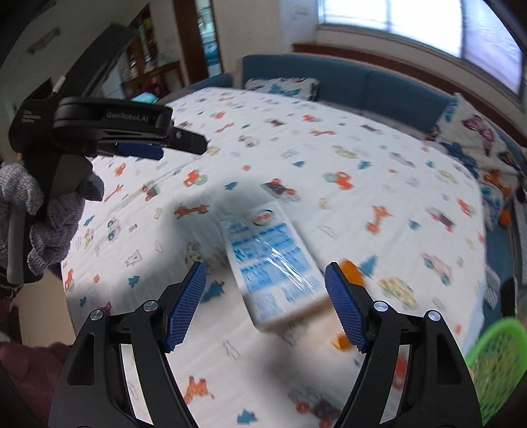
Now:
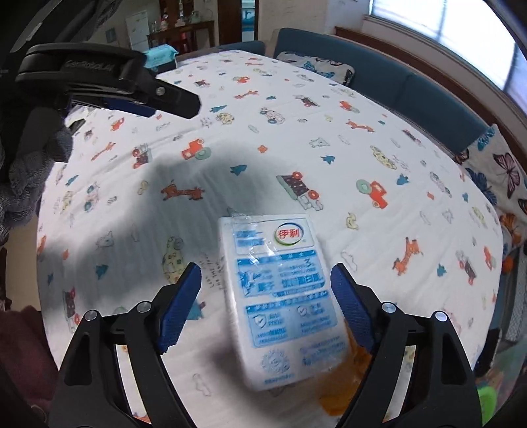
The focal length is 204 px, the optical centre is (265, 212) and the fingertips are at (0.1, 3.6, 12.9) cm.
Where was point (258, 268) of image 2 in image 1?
[246, 245]
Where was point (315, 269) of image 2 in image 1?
[287, 236]
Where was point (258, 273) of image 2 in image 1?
[247, 248]
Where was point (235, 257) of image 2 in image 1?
[230, 242]
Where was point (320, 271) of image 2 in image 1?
[291, 237]
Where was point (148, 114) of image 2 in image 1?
[159, 156]
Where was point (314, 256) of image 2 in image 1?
[284, 227]
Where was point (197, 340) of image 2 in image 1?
[221, 312]
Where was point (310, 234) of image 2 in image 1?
[280, 214]
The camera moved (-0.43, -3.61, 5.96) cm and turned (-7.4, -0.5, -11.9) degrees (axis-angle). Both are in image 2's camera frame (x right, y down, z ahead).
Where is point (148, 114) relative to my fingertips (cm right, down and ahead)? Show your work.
Match in image 1: (159, 156)
Lens distortion: too large to triangulate
Depth ≈ 16.8 cm
Right of the camera ≈ -12.2 cm
Down from the camera ≈ -10.2 cm
From the fingertips = (right, down, depth) - fingertips = (-12.2, -10.2, 16.8) - (0.1, 3.6, 12.9) = (-12.3, -13.8, 3.9) cm
Between the fingers? no
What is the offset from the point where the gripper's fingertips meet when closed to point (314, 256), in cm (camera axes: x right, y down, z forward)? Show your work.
Match in image 1: (284, 227)
Lens distortion: small
Corrected for the turn = (284, 227) rotated by (7.4, 0.5, 11.9) degrees = (285, 205)
Disparity in y = 205 - 256 = -51 px
Pixels from centre = 205 - 212 = -7 px
Depth = (focal length · move down - pixels from centre · move ahead) / disparity = (204 · (-3.61) - (-7) · 5.96) / (-51) = (-736.44 - (-41.72)) / (-51) = -694.72 / (-51) = 13.6 cm
Right of the camera ≈ 3.4 cm
Down from the camera ≈ 3.1 cm
From the fingertips = (right, down, depth) - fingertips = (3.4, 3.1, 13.6) - (0.1, 3.6, 12.9) = (3.3, -0.5, 0.7) cm
Between the fingers? maybe
